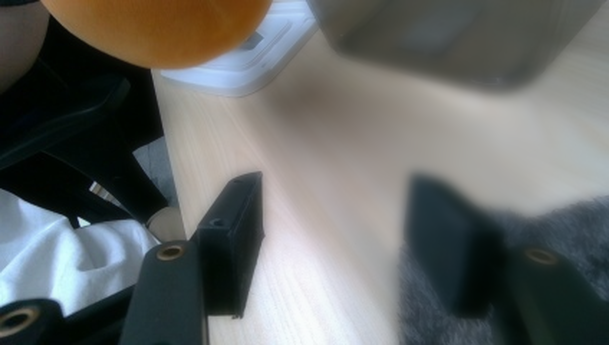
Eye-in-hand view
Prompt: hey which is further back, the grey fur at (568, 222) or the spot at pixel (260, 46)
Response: The spot at pixel (260, 46).

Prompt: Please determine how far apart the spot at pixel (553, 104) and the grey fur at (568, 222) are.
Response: 0.099 metres.

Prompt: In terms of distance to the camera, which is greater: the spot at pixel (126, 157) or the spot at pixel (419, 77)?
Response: The spot at pixel (126, 157).

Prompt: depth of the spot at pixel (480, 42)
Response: 0.187 metres.

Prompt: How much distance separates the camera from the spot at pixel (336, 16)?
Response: 0.270 metres.

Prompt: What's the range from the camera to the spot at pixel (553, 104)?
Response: 0.192 metres.

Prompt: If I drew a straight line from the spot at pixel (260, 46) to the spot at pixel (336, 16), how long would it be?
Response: 0.138 metres.

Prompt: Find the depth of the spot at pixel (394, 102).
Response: 0.249 metres.

